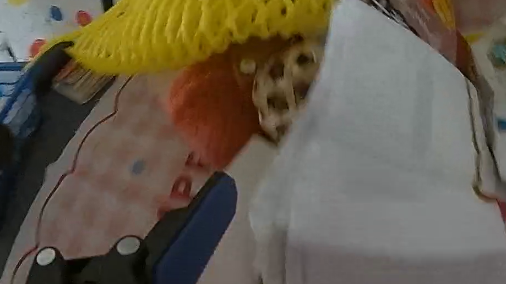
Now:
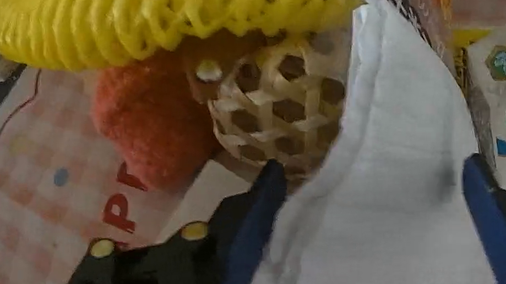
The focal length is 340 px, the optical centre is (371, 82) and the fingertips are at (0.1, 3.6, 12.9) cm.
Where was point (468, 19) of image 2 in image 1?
[484, 23]
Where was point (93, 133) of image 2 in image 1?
[166, 134]
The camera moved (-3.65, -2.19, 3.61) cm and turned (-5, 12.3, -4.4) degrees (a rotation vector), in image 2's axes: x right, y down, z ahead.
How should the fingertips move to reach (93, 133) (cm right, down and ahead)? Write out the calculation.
In image 1: (166, 134)
Lens distortion: too large to triangulate
Estimated depth ≈ 14.3 cm
Right of the camera ≈ -15.8 cm
Down from the camera ≈ 2.9 cm
From the fingertips = (right, down, depth) - fingertips = (-15.8, 2.9, 14.3) - (0.1, 3.6, 12.9) = (-15.9, -0.7, 1.4) cm
Between the fingers? no
